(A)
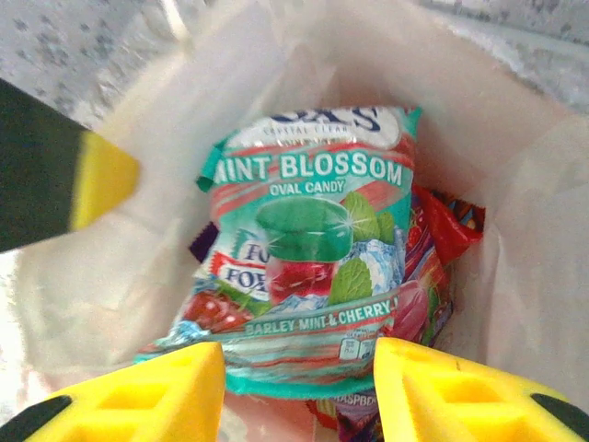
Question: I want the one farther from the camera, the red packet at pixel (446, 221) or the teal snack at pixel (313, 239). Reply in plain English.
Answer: I'd go with the red packet.

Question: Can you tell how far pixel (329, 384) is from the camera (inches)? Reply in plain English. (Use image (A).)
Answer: Maybe 6.5 in.

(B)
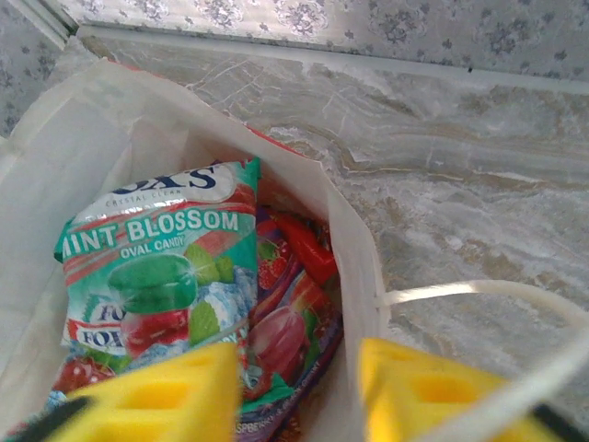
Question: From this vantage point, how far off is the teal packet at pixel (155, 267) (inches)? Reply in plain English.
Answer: 7.2 in or so.

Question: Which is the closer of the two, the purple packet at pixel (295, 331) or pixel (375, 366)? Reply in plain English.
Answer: Pixel (375, 366) is nearer the lens.

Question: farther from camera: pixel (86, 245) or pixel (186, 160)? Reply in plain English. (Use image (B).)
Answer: Pixel (186, 160) is farther.

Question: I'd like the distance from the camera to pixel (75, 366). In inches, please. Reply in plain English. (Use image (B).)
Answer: Around 6.9 in.

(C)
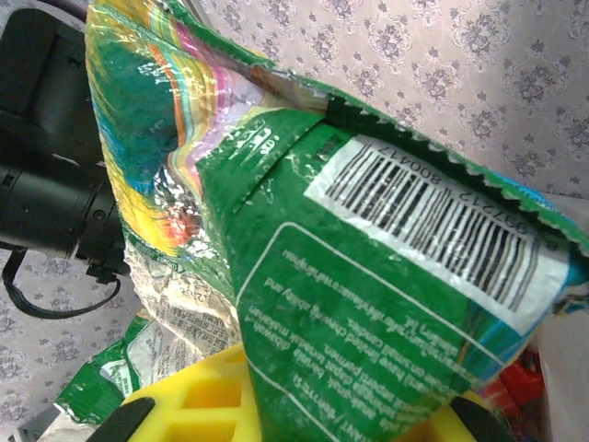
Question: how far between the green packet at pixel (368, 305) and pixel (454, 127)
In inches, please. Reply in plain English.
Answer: Estimated: 21.6 in.

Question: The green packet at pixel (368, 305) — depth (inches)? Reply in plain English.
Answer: I'd estimate 2.2 in.

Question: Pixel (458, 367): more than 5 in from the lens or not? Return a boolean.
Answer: False

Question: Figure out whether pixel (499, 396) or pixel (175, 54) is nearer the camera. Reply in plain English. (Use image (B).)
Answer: Pixel (499, 396) sits closer.

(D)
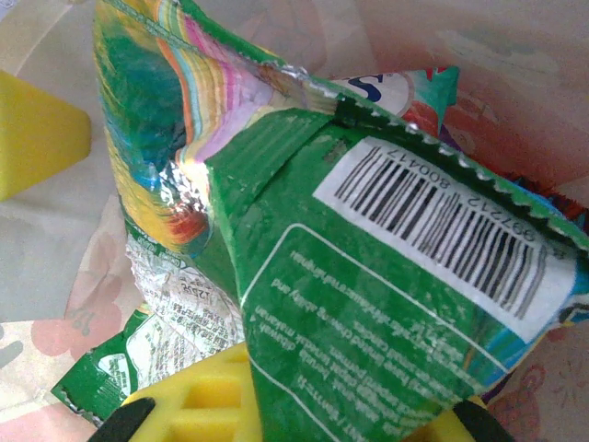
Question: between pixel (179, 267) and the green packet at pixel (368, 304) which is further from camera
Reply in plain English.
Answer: It would be pixel (179, 267).

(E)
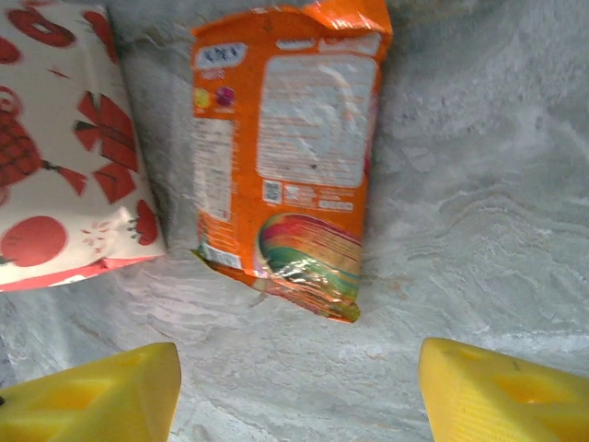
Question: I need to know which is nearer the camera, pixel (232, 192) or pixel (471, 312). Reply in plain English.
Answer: The nearer one is pixel (471, 312).

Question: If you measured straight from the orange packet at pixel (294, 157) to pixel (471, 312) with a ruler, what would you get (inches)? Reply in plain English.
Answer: Close to 4.6 in.

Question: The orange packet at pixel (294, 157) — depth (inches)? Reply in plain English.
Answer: 7.2 in, roughly.

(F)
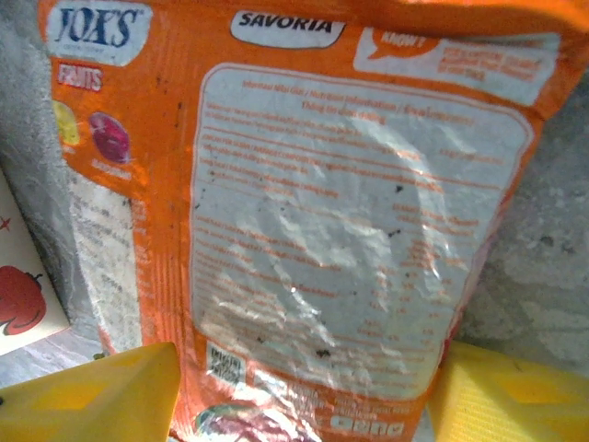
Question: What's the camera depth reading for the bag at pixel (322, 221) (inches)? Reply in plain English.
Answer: Roughly 2.6 in.

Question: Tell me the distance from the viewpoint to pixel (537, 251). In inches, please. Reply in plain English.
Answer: The camera is 2.9 in from pixel (537, 251).

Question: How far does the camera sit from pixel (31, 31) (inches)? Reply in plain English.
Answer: Somewhere near 5.0 in.

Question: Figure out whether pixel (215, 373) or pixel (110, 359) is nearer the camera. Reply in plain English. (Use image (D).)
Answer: Pixel (215, 373), it seems.

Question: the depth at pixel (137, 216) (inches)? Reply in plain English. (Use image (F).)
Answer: Its depth is about 3.5 in.

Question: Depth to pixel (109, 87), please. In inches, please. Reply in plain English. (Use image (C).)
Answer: 3.0 in.

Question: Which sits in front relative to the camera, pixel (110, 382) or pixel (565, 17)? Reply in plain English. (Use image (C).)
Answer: Pixel (110, 382) is closer.

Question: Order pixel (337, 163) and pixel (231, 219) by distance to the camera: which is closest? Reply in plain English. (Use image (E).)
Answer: Pixel (337, 163) is in front.

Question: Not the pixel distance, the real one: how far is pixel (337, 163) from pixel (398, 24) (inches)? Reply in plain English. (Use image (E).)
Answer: About 2.8 in apart.

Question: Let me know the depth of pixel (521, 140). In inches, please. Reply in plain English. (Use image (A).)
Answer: Maybe 6.4 in.

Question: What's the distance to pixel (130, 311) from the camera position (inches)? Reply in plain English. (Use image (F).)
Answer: Roughly 4.1 in from the viewpoint.

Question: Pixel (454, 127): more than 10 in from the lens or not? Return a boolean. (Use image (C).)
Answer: True

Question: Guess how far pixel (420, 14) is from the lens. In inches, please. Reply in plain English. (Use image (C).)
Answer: Roughly 17.1 in from the viewpoint.

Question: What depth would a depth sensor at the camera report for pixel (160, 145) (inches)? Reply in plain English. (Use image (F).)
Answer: Depth: 3.1 in.

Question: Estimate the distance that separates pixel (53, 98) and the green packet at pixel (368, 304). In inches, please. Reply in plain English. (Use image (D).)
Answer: roughly 4.2 in

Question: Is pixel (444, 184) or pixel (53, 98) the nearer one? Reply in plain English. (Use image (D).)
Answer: pixel (444, 184)

